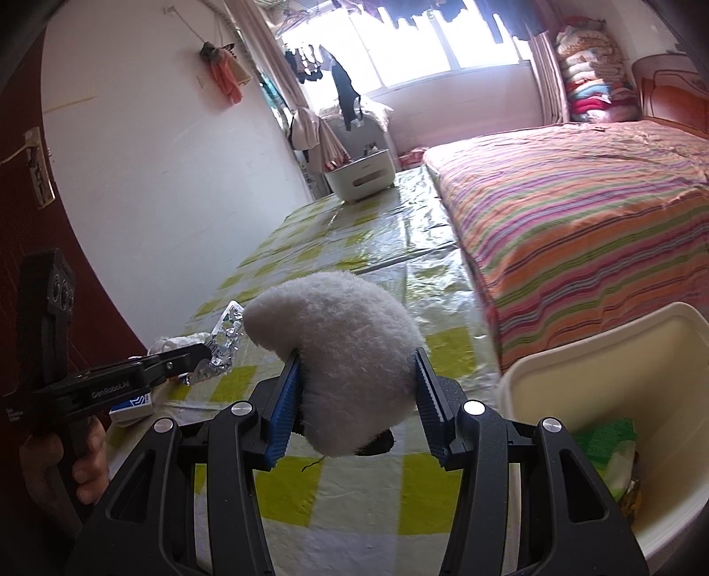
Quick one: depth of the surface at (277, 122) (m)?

Around 1.49 m.

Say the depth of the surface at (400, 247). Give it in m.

Around 0.41 m.

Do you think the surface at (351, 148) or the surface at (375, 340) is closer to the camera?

The surface at (375, 340) is in front.

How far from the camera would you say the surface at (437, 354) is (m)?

That's 0.21 m.

